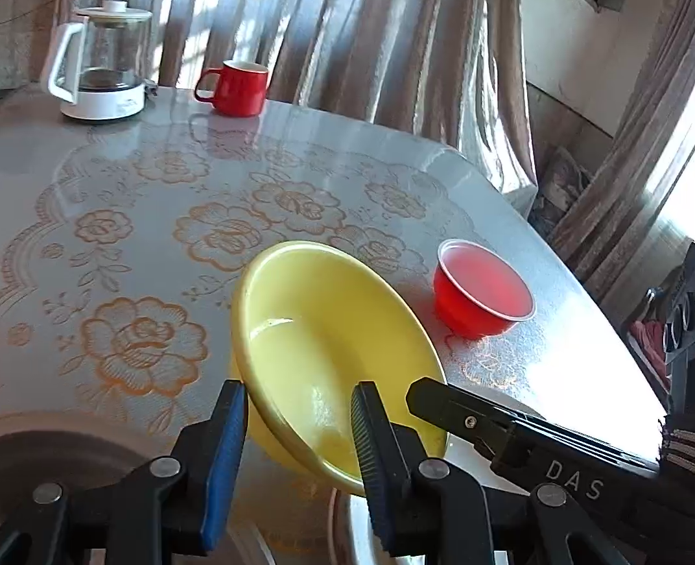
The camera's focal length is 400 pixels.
Find the distance between the point at 237,391 and the camera. I need it in centimetres.
Answer:
10.9 centimetres
Check whether the point at 443,311 lies at a greater depth than the point at 598,205.
Answer:
nope
What is the distance between the camera and the point at 491,497 (centimetres)?
Answer:
7.5 centimetres
How far are the point at 443,311 and the point at 415,141 from each other (centimetres)?
Answer:
56.4 centimetres
Which one's nearer, the point at 314,132 or the point at 548,358?
Answer:
the point at 548,358
